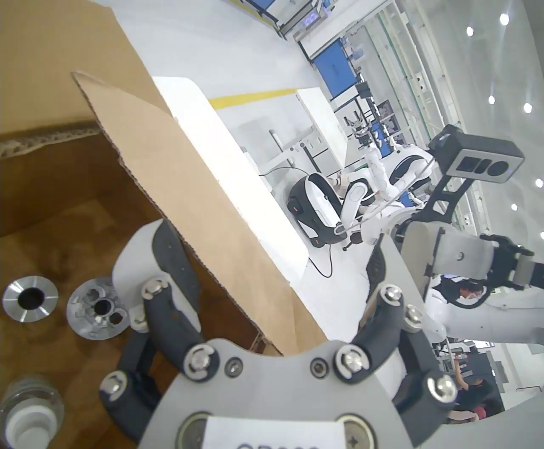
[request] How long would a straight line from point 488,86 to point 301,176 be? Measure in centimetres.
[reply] Roughly 574cm in a straight line.
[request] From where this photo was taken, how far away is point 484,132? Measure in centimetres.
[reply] The depth is 472cm.
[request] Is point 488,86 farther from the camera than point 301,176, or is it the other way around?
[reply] Point 488,86 is farther.
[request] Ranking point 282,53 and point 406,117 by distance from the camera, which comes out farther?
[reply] It would be point 406,117.
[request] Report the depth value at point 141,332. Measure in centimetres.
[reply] Approximately 7cm.
